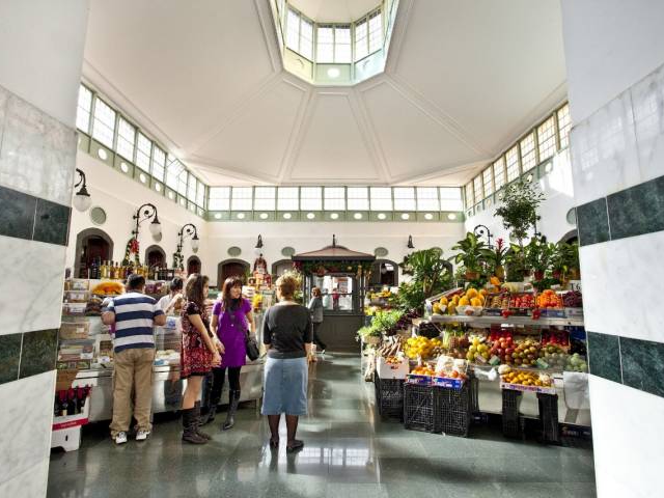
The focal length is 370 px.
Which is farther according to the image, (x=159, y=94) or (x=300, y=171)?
(x=300, y=171)

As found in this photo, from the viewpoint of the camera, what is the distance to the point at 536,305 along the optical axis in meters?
3.93

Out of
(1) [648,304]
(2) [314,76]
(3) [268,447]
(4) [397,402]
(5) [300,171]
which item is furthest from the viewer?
(5) [300,171]

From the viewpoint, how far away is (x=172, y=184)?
12842 millimetres

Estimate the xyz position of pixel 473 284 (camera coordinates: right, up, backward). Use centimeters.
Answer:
(180, -46, -470)

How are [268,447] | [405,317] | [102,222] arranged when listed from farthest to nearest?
1. [102,222]
2. [405,317]
3. [268,447]

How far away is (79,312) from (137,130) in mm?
8370

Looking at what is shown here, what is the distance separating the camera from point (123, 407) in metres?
3.51

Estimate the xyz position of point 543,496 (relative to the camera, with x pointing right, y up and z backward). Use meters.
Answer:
(1.48, -1.73, -2.58)

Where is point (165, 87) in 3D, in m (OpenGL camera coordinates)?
(-4.27, 4.14, -9.48)

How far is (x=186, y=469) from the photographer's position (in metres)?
2.97

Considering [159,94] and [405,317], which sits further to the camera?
[159,94]

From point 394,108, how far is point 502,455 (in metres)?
10.4

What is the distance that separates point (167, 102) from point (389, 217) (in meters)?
9.39

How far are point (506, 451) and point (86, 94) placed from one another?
34.4ft

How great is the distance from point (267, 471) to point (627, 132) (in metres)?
3.13

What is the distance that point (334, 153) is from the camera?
45.3ft

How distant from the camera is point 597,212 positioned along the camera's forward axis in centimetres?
132

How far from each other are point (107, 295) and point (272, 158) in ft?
34.0

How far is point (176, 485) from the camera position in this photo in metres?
2.72

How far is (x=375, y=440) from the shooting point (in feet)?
11.8

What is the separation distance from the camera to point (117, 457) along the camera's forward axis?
317 cm

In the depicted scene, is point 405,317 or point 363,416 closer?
point 363,416
